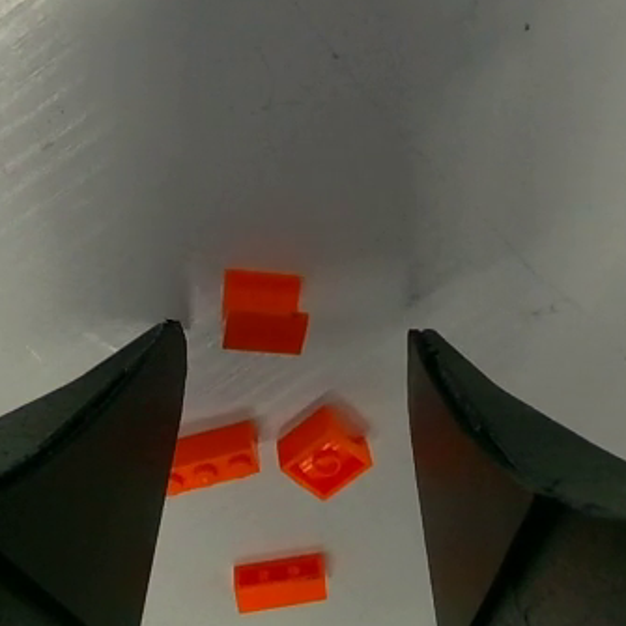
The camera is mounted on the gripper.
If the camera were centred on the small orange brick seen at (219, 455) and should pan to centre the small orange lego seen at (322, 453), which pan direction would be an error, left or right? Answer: Left
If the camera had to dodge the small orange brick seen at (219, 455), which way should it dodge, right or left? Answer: Right
